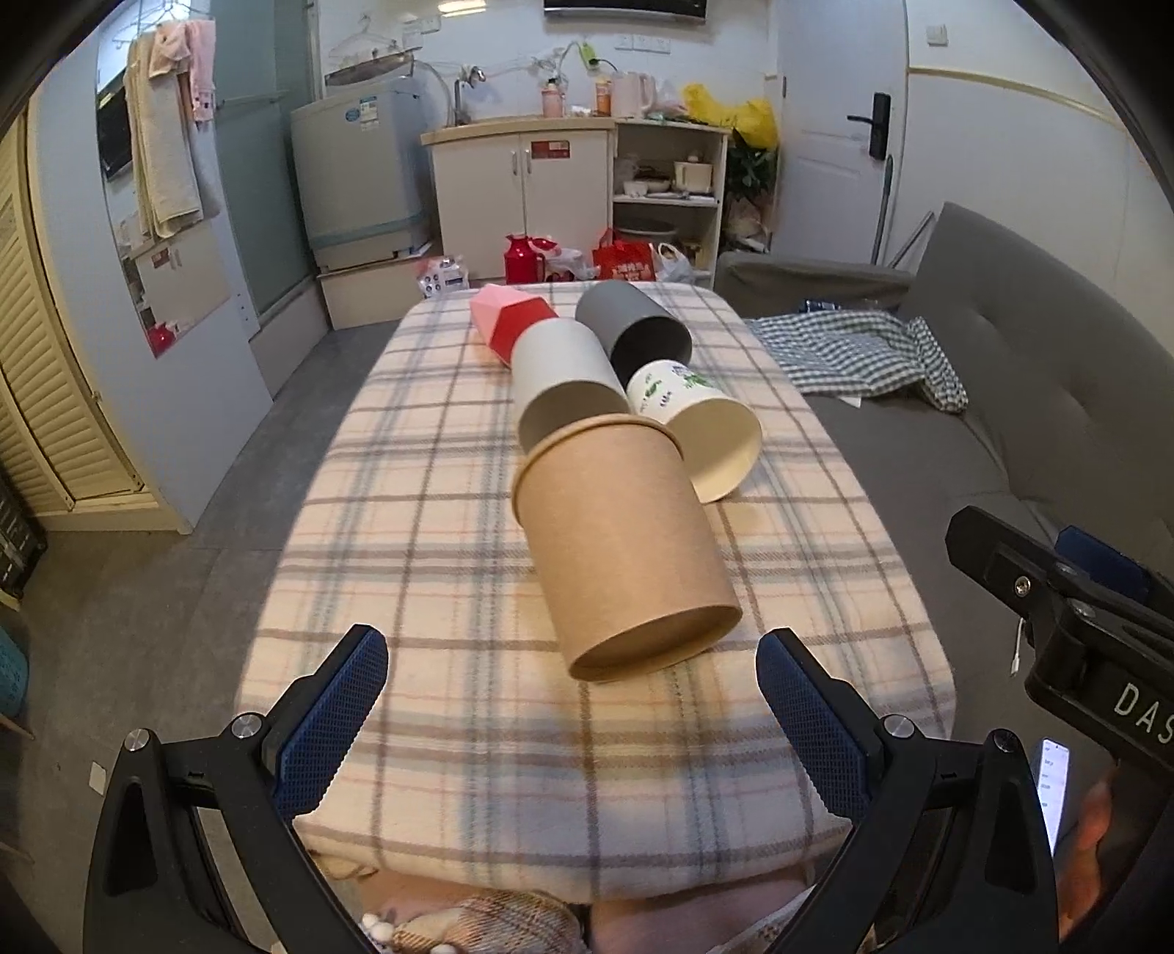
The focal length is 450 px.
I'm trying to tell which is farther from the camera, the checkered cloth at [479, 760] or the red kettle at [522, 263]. The red kettle
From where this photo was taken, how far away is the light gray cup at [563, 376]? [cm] 24.8 centimetres
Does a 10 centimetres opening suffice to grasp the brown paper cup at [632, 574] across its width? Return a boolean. True
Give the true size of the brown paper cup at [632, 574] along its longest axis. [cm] 11.2 centimetres
